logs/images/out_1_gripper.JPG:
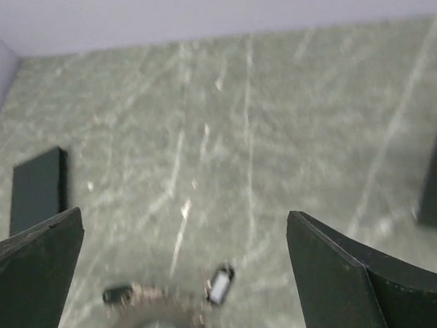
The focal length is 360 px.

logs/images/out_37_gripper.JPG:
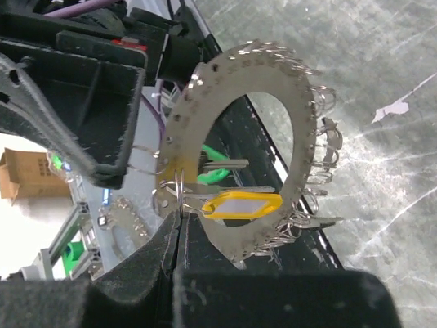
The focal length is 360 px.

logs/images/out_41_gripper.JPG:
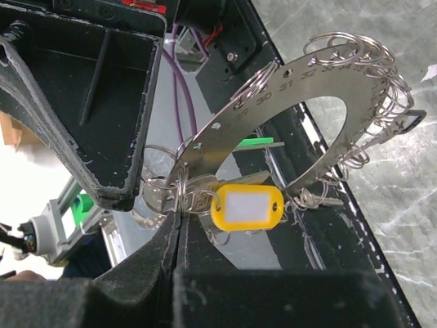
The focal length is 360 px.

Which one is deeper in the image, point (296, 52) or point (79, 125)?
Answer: point (296, 52)
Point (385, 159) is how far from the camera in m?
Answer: 0.334
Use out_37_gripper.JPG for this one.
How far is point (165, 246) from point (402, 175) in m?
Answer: 0.283
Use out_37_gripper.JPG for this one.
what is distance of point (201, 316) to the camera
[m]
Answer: 0.031
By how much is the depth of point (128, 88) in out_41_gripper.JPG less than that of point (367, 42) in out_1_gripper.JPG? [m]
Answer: 0.313
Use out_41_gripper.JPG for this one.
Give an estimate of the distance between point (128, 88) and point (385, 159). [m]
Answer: 0.265
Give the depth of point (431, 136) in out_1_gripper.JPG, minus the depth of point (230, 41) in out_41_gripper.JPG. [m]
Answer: -0.065
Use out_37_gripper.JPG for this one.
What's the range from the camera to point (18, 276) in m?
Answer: 0.904
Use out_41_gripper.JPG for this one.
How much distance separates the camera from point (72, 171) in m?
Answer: 0.132
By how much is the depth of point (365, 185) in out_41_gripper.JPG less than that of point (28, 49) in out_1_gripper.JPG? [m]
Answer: 0.401
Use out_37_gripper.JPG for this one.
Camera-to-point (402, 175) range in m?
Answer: 0.320
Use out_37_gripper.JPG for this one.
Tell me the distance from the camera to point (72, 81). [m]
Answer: 0.198
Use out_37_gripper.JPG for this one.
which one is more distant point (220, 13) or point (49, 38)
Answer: point (220, 13)
